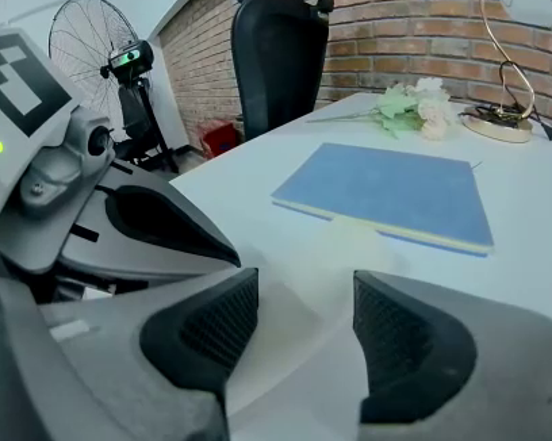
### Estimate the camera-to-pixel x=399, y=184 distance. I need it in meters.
about 0.188 m

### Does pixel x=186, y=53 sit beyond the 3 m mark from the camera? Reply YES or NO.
NO

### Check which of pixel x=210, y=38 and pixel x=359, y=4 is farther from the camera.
pixel x=210, y=38

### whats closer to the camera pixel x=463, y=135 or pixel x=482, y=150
pixel x=482, y=150

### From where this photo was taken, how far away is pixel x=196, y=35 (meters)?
about 1.058 m

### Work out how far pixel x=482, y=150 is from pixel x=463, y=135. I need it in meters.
about 0.059 m

